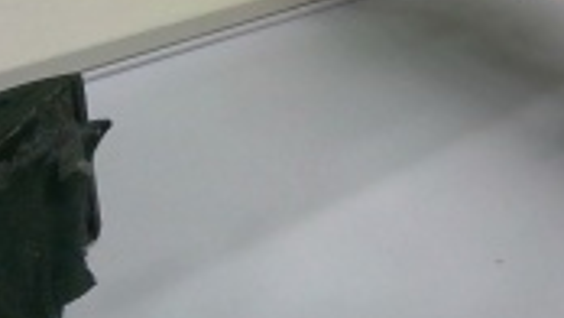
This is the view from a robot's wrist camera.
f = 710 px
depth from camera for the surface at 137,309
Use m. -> Depth: 0.185 metres.
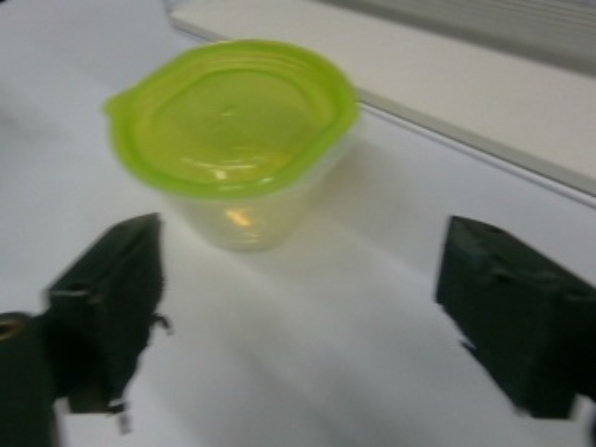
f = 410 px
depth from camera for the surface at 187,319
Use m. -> Depth: 0.181 metres.
